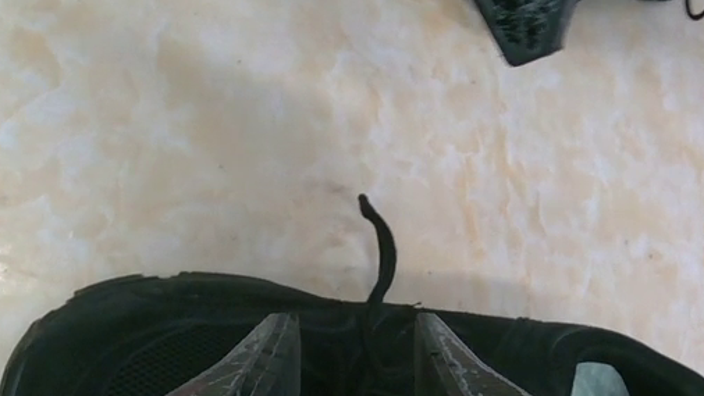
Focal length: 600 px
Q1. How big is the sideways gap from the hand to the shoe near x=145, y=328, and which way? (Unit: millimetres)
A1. left: 61

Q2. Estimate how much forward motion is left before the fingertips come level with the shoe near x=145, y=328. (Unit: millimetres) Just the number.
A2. 15

